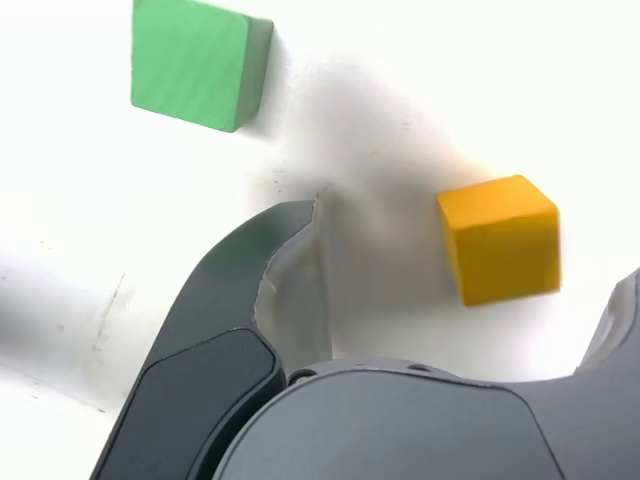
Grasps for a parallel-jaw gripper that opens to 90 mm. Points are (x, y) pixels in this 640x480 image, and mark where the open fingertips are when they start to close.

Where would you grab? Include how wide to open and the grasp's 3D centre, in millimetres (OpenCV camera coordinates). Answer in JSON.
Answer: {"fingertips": [[403, 236], [576, 201]], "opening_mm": 78, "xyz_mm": [80, -10, 182]}

